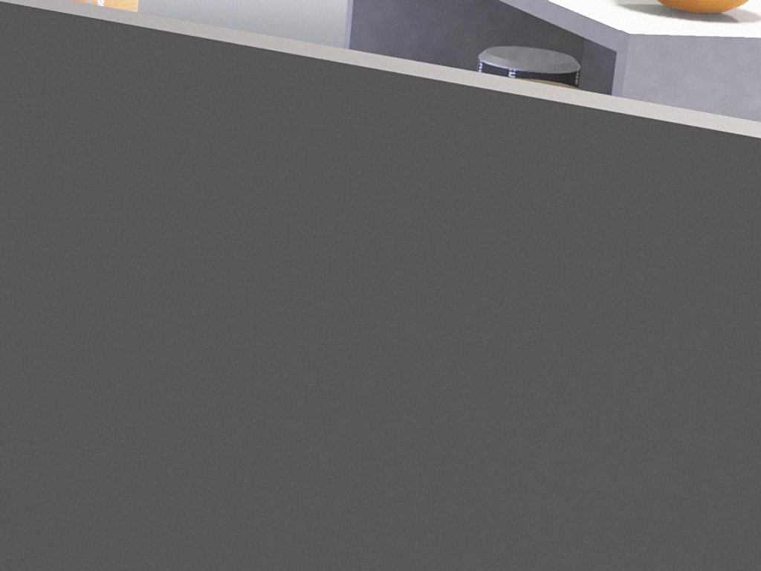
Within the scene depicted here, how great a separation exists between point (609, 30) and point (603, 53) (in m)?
0.390

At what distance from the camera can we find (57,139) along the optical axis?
61.1 cm

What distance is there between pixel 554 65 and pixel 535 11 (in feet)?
0.633

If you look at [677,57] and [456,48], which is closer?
[677,57]

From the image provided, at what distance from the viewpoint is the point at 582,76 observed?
4.781ft

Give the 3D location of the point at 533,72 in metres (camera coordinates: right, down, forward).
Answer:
(0.096, -0.134, 1.306)

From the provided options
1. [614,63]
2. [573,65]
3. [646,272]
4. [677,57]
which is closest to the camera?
[646,272]

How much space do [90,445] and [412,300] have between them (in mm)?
122

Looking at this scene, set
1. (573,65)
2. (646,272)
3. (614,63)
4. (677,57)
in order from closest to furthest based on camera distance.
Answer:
(646,272) < (677,57) < (573,65) < (614,63)

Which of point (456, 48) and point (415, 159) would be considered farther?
point (456, 48)

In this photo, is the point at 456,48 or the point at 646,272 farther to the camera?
the point at 456,48

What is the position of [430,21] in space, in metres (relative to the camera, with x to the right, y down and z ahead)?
(0.034, -0.179, 1.408)

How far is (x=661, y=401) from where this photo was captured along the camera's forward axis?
1.785 ft

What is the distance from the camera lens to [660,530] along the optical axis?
1.812 feet

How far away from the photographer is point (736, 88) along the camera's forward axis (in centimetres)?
104.8

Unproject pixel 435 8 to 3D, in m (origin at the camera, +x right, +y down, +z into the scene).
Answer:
(0.038, -0.188, 1.407)

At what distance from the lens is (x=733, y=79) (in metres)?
1.046

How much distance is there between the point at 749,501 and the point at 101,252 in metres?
0.204

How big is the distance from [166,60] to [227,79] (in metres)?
0.020

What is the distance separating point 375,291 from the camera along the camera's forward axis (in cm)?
57.5

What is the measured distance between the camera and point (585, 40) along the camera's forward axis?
1451mm

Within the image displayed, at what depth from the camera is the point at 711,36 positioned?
103.4cm

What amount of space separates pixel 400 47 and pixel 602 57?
5.56 inches
